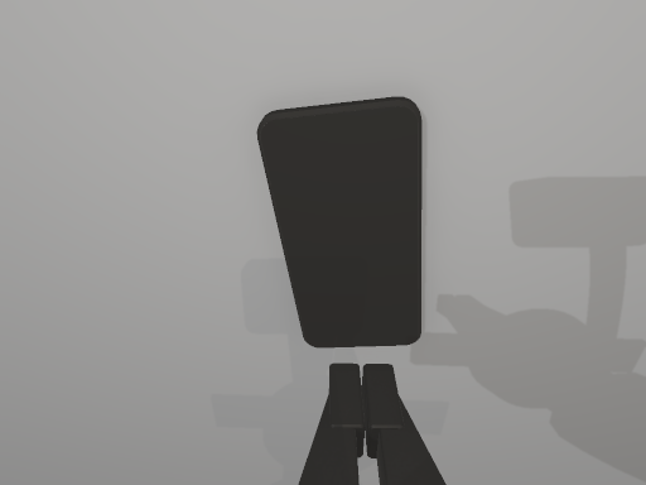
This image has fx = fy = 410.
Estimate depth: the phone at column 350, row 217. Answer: 194mm, roughly.
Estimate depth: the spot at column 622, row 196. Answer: 186mm, roughly.
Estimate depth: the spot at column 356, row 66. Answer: 163mm, roughly.
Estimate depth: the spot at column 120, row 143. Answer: 190mm, roughly.
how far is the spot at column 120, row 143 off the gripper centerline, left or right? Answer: My estimate is 106mm left.
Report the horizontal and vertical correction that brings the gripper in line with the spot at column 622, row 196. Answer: Move 124mm right and 22mm up to align with the spot at column 622, row 196.
